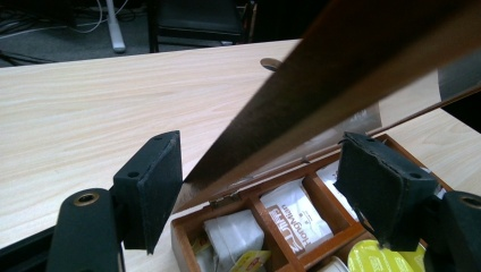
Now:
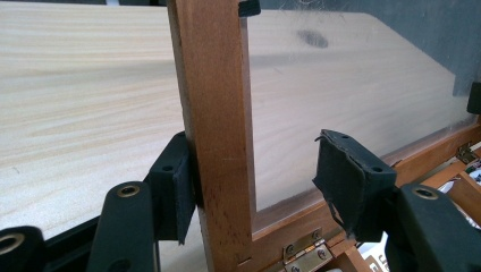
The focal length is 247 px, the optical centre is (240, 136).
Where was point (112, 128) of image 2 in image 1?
[116, 143]
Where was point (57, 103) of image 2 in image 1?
[79, 129]
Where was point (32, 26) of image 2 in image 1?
[60, 79]
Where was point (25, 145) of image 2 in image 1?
[61, 157]
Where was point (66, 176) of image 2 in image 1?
[87, 173]
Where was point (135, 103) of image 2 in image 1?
[131, 125]
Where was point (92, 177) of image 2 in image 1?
[103, 173]
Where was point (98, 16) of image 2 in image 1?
[104, 66]
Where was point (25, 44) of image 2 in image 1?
[56, 92]
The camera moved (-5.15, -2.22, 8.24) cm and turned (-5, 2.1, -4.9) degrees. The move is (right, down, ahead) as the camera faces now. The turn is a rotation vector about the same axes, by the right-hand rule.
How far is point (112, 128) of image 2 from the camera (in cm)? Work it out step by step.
Same point in image 1: (116, 143)
Lens distortion: small
Without the rotation = (116, 143) rotated by (5, -2.1, 4.9) degrees = (105, 110)
Parallax in y = 110 - 128 = -18 px
Pixels from centre = 110 - 136 = -26 px
Depth = (focal length · move down - pixels from centre · move ahead) / parallax = (247 · (-2.22) - (-26) · 8.24) / (-18) = (-548.34 - (-214.24)) / (-18) = -334.1 / (-18) = 18.6 cm
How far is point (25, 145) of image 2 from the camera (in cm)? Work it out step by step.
Same point in image 1: (61, 157)
Lens distortion: small
Without the rotation = (61, 157) rotated by (5, -2.1, 4.9) degrees = (47, 120)
Parallax in y = 120 - 145 = -25 px
Pixels from centre = 120 - 136 = -16 px
Depth = (focal length · move down - pixels from centre · move ahead) / parallax = (247 · (-2.22) - (-16) · 8.24) / (-25) = (-548.34 - (-131.84)) / (-25) = -416.5 / (-25) = 16.7 cm
